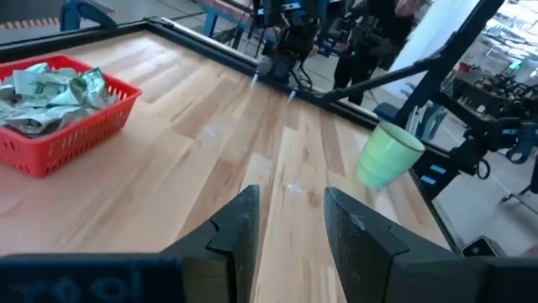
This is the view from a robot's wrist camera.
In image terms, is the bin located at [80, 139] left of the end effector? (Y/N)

Y

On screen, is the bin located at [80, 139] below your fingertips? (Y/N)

N

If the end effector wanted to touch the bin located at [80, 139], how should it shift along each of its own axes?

20.6 cm to the left, then 2.5 cm down, then 16.7 cm forward

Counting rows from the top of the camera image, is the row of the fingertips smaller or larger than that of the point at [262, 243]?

smaller

